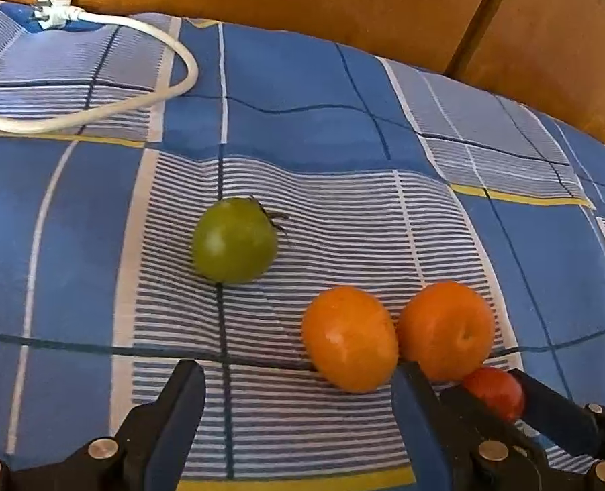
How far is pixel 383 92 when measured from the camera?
280 millimetres

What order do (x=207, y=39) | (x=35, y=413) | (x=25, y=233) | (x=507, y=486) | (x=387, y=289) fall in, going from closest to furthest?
1. (x=507, y=486)
2. (x=35, y=413)
3. (x=25, y=233)
4. (x=387, y=289)
5. (x=207, y=39)

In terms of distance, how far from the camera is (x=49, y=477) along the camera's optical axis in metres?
0.06

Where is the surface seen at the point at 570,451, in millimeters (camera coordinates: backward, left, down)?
(-124, -107, 81)

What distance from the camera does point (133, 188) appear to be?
0.17 m

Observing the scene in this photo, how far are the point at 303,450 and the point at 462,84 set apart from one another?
0.35 m

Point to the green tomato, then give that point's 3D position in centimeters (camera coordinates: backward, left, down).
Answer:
[234, 239], at (-14.8, 2.5, -0.2)

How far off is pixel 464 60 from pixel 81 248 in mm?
373

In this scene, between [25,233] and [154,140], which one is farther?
[154,140]

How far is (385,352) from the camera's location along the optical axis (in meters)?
0.14

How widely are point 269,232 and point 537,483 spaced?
0.399ft

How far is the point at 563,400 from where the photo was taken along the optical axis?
0.13 meters

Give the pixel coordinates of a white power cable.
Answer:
(44,125)

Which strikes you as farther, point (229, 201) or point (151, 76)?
point (151, 76)

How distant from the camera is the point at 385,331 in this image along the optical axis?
140 millimetres

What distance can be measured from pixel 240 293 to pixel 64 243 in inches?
2.98

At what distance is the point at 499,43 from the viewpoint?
13.44 inches

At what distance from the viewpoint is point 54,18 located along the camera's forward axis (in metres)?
0.24

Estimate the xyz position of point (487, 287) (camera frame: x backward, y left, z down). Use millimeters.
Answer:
(-197, -95, 21)
